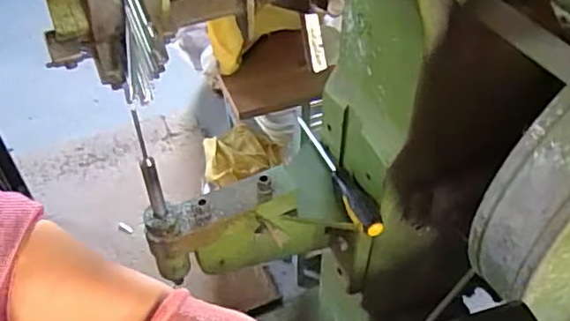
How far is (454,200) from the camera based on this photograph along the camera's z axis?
2.218ft

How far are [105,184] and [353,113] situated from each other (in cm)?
136.9

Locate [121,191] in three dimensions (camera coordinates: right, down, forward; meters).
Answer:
(-0.541, 0.104, 1.871)

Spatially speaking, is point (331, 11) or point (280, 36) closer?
point (331, 11)

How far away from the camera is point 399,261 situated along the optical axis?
0.873 meters

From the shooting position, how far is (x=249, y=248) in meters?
0.738

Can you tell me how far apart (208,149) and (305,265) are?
1.424 ft

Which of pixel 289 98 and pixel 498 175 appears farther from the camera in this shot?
pixel 289 98

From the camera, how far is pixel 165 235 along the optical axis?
647 millimetres

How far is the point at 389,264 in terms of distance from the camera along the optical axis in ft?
2.818

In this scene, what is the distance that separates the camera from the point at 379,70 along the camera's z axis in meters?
0.624

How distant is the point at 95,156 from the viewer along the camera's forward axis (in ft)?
6.204

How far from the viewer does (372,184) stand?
0.703m

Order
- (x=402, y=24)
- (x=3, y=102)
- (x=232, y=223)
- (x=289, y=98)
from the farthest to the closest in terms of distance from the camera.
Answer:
1. (x=3, y=102)
2. (x=289, y=98)
3. (x=232, y=223)
4. (x=402, y=24)

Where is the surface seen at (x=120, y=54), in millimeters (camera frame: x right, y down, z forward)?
(-102, -66, 352)

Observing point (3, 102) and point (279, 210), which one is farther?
point (3, 102)

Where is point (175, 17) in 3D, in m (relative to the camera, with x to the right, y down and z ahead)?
(-0.075, -0.098, 0.385)

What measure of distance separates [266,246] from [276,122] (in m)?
0.964

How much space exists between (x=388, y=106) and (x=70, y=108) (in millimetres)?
1722

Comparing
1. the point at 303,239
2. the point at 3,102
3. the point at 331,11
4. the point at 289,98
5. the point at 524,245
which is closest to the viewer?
the point at 331,11

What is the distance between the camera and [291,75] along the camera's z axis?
1.012 meters

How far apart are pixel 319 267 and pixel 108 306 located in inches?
46.94
